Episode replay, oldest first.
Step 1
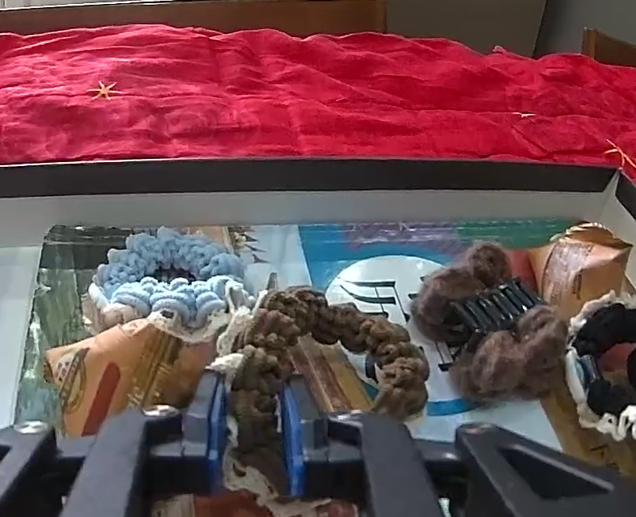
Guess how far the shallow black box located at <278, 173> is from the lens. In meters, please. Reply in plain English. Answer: Maybe 0.240m.
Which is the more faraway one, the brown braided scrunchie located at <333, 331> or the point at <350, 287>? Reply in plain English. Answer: I'd go with the point at <350, 287>.
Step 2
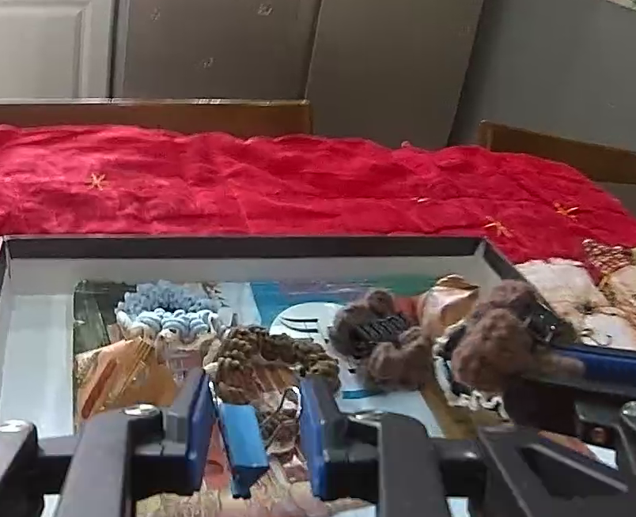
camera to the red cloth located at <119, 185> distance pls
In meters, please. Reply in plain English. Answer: Somewhere near 0.439m.
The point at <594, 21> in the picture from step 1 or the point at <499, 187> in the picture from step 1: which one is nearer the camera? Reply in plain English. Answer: It looks like the point at <499, 187> in the picture from step 1 is nearer.
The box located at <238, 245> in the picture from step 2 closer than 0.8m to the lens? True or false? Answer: True.
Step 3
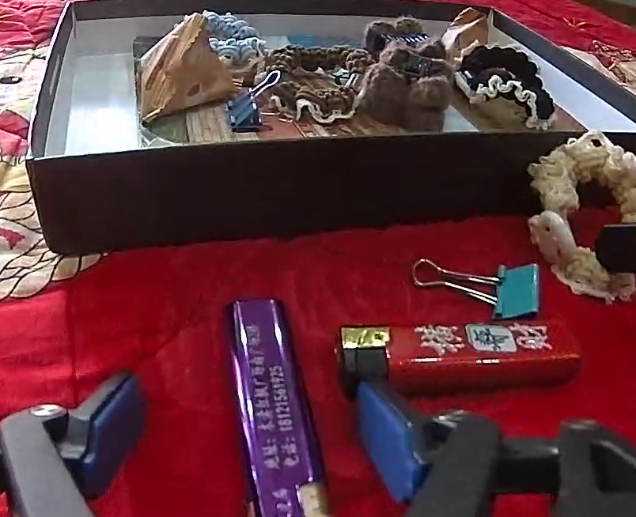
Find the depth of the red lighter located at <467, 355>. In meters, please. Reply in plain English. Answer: I'd estimate 0.177m.
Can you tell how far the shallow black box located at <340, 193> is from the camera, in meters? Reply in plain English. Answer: About 0.223m from the camera.
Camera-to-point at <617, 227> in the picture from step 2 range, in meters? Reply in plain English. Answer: 0.575m, roughly.
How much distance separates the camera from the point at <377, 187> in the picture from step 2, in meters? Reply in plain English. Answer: Depth: 0.542m.
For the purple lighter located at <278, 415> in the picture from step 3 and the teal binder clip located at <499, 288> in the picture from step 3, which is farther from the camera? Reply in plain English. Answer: The more distant is the teal binder clip.
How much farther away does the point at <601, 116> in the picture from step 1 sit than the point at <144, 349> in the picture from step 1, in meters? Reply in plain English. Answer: Just about 0.275m.
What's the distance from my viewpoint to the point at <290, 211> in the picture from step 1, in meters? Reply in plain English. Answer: The camera is 0.249m from the point at <290, 211> in the picture from step 1.
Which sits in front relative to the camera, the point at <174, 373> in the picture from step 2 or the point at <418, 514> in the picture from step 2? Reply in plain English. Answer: It looks like the point at <418, 514> in the picture from step 2 is nearer.
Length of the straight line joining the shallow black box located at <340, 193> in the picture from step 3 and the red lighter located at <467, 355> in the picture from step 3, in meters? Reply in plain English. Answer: Best guess: 0.081m.
